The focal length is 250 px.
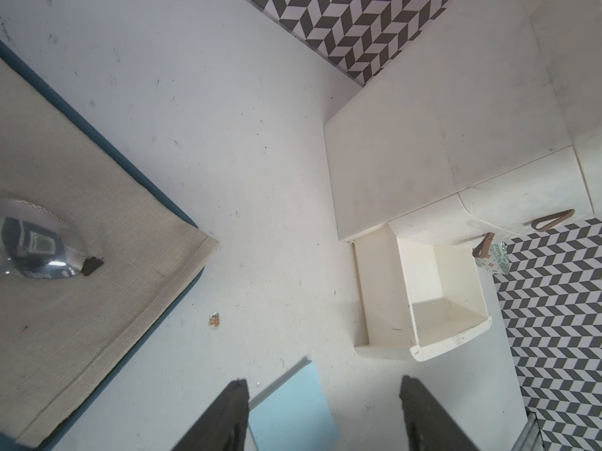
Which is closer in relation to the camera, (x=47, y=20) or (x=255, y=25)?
(x=47, y=20)

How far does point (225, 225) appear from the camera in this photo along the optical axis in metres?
0.250

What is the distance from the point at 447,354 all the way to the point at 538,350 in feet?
1.488

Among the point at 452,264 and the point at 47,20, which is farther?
the point at 452,264

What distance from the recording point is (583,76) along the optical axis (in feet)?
0.554

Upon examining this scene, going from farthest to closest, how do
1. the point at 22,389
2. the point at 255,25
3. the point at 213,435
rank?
1. the point at 255,25
2. the point at 22,389
3. the point at 213,435

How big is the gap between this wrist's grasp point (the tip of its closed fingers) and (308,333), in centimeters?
18.5

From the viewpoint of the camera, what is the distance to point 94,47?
23.0cm

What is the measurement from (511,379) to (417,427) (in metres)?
0.772

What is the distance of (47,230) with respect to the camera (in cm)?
16.7

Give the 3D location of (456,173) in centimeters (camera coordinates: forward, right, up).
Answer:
(22.6, 14.2, 4.4)

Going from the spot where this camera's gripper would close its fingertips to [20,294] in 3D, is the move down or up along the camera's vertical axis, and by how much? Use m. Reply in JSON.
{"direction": "up", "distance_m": 0.019}

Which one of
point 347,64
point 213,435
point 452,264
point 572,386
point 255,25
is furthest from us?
point 572,386

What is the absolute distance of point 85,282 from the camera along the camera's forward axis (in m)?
0.171

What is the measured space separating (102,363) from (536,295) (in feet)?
3.048

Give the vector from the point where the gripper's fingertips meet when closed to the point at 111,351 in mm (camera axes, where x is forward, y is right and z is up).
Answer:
(76, -129, -21)

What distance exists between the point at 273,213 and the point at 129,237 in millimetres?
137

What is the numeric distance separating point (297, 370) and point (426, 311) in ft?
0.876

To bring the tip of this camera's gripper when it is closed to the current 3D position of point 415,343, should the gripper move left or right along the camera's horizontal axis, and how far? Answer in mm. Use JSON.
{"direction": "right", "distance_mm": 117}

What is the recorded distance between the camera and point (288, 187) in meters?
0.312

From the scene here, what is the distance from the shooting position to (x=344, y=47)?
45.6 cm

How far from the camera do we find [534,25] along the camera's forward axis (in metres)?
0.194

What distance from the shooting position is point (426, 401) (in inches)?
2.81

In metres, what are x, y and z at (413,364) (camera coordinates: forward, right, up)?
(0.361, 0.171, -0.197)

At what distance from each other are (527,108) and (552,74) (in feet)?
0.076

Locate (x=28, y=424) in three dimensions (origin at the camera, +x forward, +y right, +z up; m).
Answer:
(0.142, -0.151, -0.103)

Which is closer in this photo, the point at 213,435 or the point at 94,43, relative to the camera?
the point at 213,435
